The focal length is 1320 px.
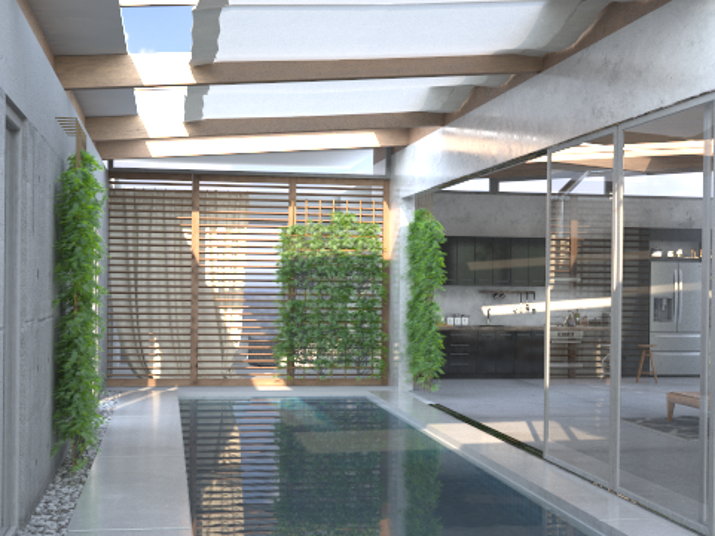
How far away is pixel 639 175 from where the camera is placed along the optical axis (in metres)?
9.23

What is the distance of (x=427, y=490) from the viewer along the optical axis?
33.1 feet

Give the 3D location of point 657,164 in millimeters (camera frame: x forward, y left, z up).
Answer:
(8882, -2043, 707)

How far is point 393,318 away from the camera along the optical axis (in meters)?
19.3

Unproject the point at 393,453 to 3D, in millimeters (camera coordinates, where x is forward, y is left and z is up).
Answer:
(12271, -336, -1736)

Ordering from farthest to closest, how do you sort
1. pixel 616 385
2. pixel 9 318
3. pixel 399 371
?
pixel 399 371 > pixel 616 385 > pixel 9 318

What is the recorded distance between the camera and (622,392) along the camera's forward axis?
951 cm

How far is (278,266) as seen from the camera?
19482mm

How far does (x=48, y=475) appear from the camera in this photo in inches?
381

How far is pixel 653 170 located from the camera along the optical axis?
8.97 m

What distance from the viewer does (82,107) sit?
1451 cm

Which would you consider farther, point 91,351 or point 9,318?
point 91,351

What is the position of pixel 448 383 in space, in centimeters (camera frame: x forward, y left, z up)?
(2002, -139, -177)

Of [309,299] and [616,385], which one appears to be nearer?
[616,385]

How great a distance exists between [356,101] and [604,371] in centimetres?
563

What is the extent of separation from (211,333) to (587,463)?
9.90 m

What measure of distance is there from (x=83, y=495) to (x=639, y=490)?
390 cm

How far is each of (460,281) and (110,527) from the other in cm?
1352

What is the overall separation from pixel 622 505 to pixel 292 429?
571 cm

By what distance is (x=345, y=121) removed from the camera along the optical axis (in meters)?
15.8

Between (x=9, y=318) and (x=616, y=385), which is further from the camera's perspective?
(x=616, y=385)

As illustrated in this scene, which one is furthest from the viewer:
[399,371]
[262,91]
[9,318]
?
[399,371]

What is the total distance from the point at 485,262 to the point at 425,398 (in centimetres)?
433
